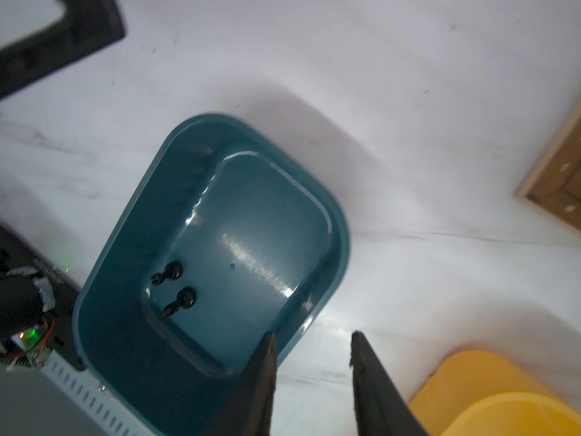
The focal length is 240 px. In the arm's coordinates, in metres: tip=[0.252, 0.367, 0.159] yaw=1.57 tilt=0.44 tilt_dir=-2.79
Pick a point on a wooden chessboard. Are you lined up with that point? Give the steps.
Wooden chessboard: pixel (568, 185)
Going straight down, the gripper lands at: (332, 255)
Gap right in the picture ≈ 0.183 m
Gap up in the picture ≈ 0.058 m
Picture right, in the arm's axes = (cos(yaw), sin(yaw)) = (cos(1.57), sin(1.57)) = (0.001, 1.000)
Picture up, in the arm's axes = (-sin(yaw), cos(yaw)) = (-1.000, 0.001)
Move = gap right × picture right + gap up × picture up = 0.183 × (0.001, 1.000) + 0.058 × (-1.000, 0.001) = (-0.058, 0.183) m
Goal = tip + move = (0.252, 0.367) + (-0.058, 0.183) = (0.194, 0.550) m
Length of the move = √((-0.058)² + 0.183²) = 0.192 m
Lined up (within 0.02 m)? 0.192 ≥ 0.02, so no
